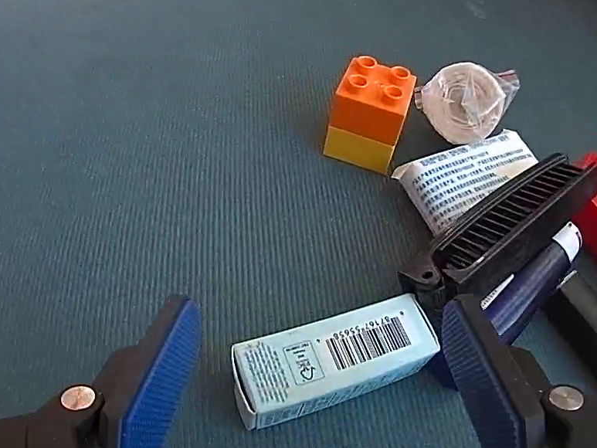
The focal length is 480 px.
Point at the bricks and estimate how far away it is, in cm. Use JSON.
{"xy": [370, 114], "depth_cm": 20.2}
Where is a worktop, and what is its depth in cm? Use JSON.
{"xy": [55, 168], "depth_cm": 20.2}
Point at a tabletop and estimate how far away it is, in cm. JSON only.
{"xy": [32, 207], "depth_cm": 18.6}
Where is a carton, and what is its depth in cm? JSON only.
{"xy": [337, 361], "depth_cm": 13.8}
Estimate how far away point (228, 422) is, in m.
0.143
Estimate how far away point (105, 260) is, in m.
0.176
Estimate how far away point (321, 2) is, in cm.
32.9
